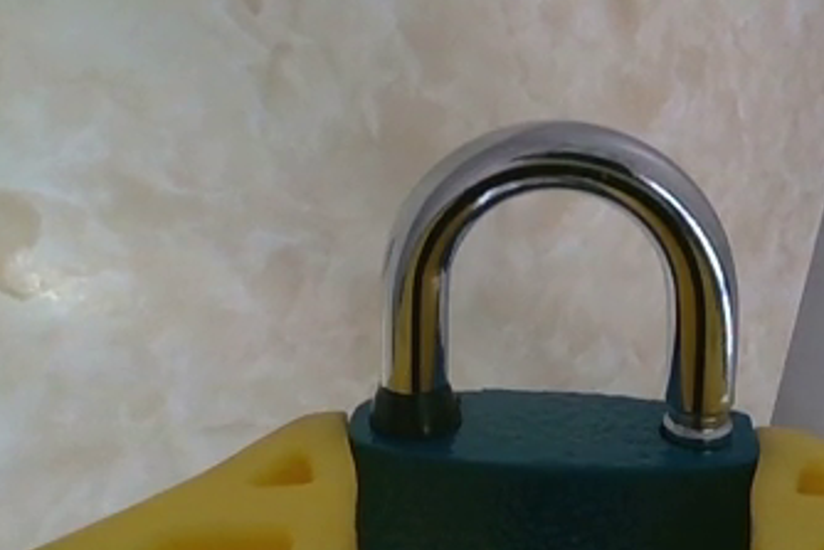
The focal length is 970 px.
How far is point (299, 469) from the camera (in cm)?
8.3
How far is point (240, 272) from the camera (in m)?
0.322
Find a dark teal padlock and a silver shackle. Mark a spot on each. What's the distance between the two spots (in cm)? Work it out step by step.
Dark teal padlock: at (553, 541), depth ≈ 7.9 cm
Silver shackle: at (553, 154), depth ≈ 8.1 cm
Gap in the image plane ≈ 3.2 cm
Depth gap = 8.1 − 7.9 = 0.2 cm
Straight-line distance = √(gap in the image plane² + depth gap²) = √(3.2² + 0.2²) = 3.2 cm
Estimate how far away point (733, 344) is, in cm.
8.5
